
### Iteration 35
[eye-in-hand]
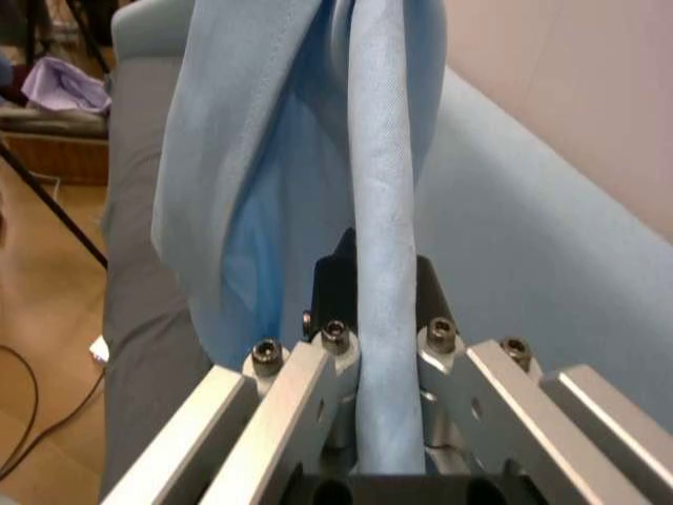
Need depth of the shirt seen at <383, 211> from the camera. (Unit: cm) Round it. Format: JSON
{"result_cm": 10}

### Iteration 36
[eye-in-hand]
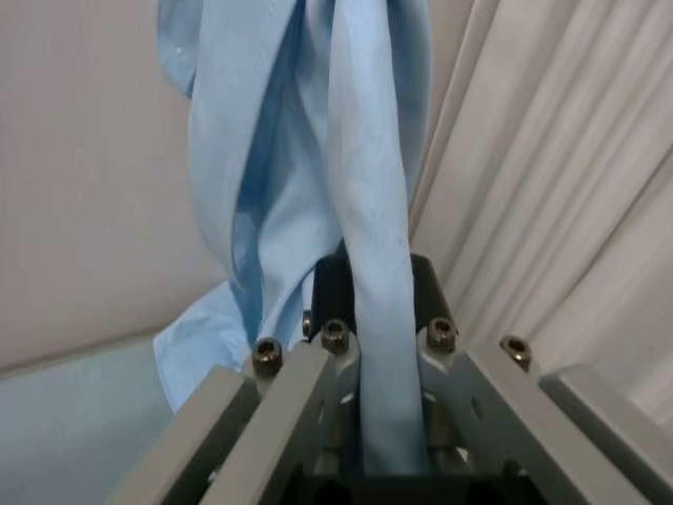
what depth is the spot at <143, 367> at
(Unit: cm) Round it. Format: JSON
{"result_cm": 58}
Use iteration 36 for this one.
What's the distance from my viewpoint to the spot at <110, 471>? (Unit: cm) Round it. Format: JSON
{"result_cm": 51}
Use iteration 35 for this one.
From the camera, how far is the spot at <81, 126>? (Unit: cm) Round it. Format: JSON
{"result_cm": 130}
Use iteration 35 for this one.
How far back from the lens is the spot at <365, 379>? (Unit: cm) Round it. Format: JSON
{"result_cm": 9}
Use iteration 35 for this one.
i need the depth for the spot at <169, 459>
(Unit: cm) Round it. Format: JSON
{"result_cm": 6}
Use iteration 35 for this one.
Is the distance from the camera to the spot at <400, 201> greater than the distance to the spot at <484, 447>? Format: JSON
{"result": true}
